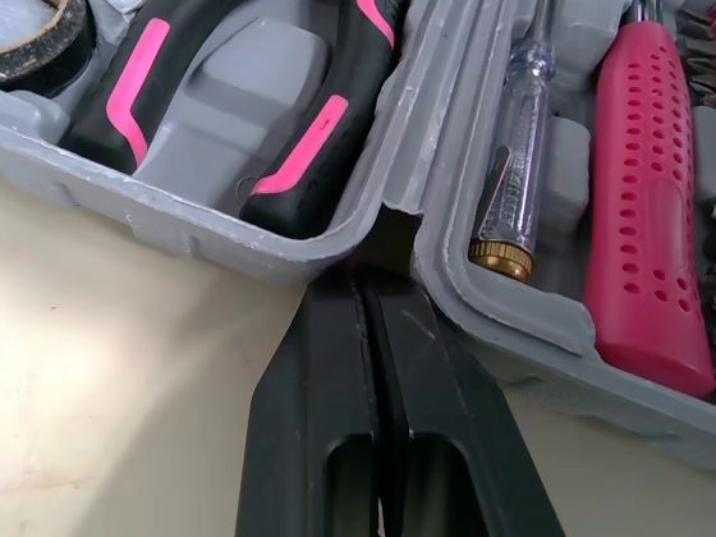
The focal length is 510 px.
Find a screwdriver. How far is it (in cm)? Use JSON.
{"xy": [641, 281], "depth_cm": 9.2}
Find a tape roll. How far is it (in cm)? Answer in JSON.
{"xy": [44, 63], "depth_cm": 9.5}
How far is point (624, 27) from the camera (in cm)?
13.3
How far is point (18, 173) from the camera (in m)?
0.087
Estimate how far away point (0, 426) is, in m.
0.085
